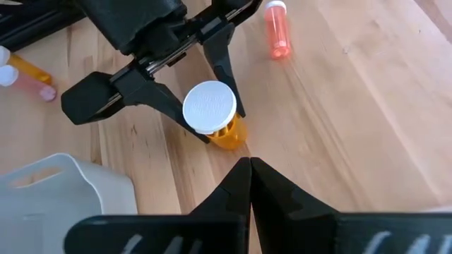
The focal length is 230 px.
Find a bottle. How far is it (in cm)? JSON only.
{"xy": [275, 17], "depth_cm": 25.7}
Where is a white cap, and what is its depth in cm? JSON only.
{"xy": [209, 109], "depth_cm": 18.5}
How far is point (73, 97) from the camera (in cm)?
17.0
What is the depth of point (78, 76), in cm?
33.3
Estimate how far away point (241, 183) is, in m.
0.076
